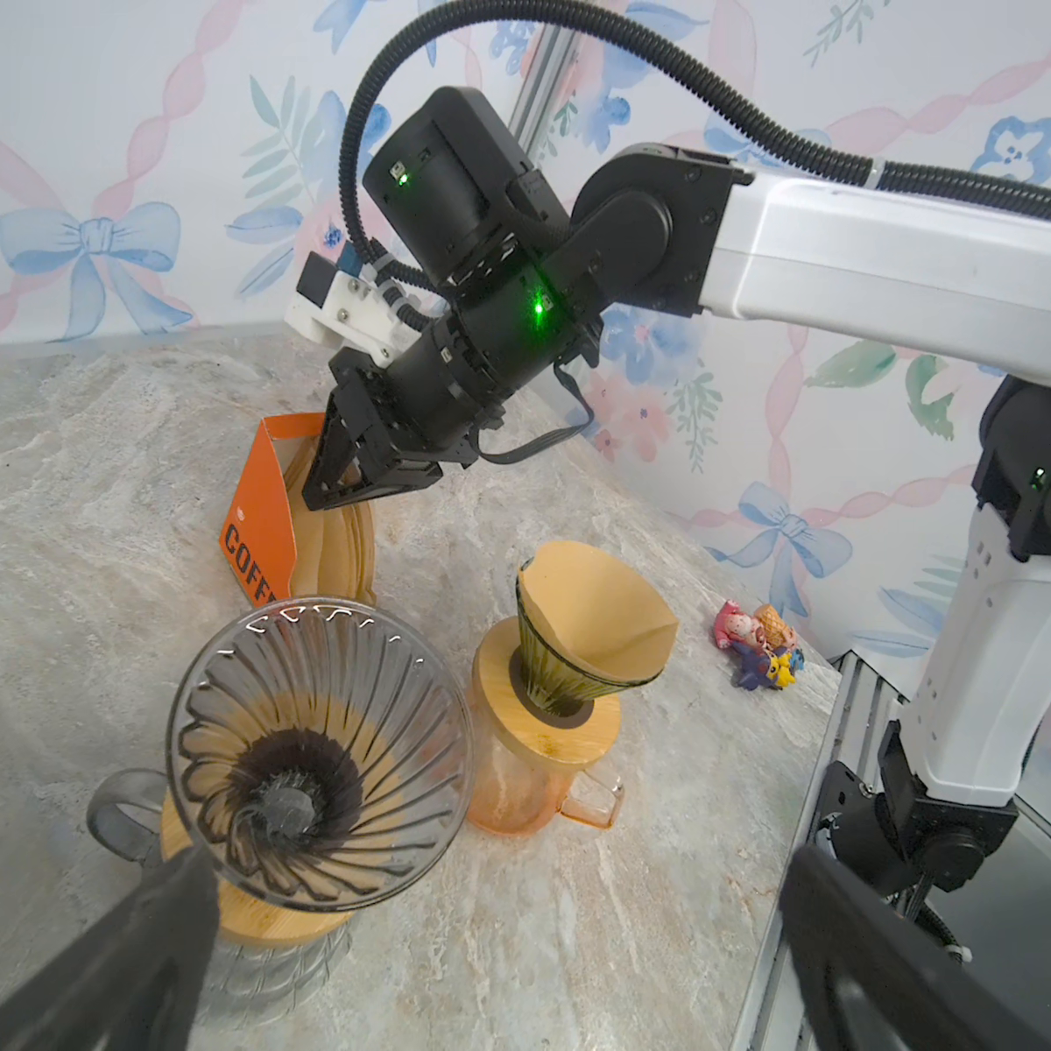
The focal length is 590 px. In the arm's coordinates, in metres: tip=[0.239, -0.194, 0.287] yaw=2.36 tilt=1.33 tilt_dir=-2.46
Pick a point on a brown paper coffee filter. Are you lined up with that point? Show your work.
Brown paper coffee filter: pixel (599, 610)
Where the gripper would land if it went straight down: below the image
Offset right in the image ≈ 0.126 m
Offset up in the image ≈ 0.210 m
Image right, in the arm's axes = (cos(yaw), sin(yaw)) = (cos(2.36), sin(2.36)) = (-0.710, 0.704)
Image up, in the arm's axes = (-sin(yaw), cos(yaw)) = (-0.704, -0.710)
Move = offset right × image right + offset up × image up = 0.126 × (-0.710, 0.704) + 0.210 × (-0.704, -0.710) = (-0.237, -0.060) m
Target = tip + move = (0.239, -0.194) + (-0.237, -0.060) = (0.002, -0.254) m
Distance to move = √((-0.237)² + (-0.060)²) = 0.244 m
Lined up (within 0.02 m)? 0.244 ≥ 0.02, so no
